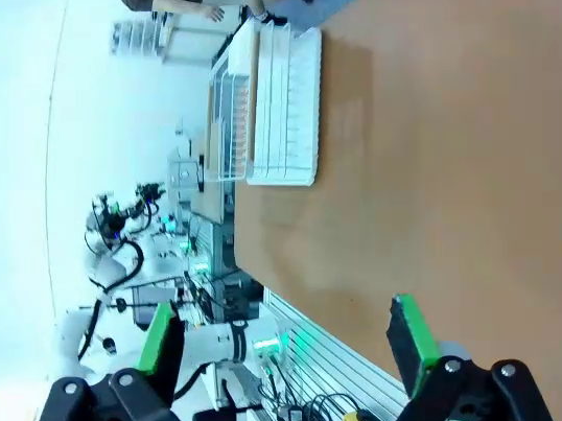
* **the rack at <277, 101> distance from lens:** 67.4 cm
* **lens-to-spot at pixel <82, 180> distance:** 490.0 cm
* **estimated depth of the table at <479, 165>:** 36.7 cm
